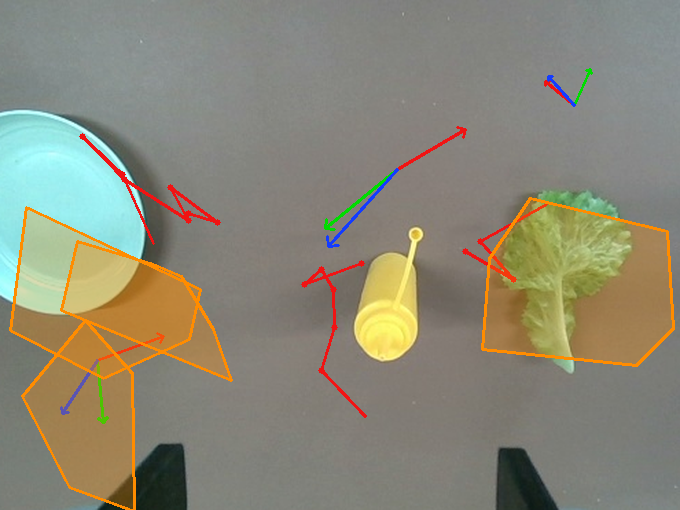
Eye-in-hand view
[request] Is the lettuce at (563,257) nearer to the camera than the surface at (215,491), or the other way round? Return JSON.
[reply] {"estimate": "lettuce at (563,257)"}
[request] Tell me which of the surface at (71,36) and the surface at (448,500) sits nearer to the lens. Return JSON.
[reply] {"estimate": "surface at (71,36)"}
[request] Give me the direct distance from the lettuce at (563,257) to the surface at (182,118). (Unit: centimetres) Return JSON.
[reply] {"estimate_cm": 38.2}
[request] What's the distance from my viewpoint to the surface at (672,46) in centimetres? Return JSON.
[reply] {"estimate_cm": 44.6}
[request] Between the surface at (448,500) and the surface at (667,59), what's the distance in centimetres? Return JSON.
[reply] {"estimate_cm": 50.6}
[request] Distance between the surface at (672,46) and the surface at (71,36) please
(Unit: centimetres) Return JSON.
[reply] {"estimate_cm": 54.0}
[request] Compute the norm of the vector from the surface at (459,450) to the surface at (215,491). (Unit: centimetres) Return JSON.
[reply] {"estimate_cm": 29.0}
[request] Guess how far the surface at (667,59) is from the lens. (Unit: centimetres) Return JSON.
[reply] {"estimate_cm": 44.9}
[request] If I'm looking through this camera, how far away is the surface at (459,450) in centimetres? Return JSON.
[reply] {"estimate_cm": 57.8}
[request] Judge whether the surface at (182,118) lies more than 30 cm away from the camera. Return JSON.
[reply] {"estimate": true}
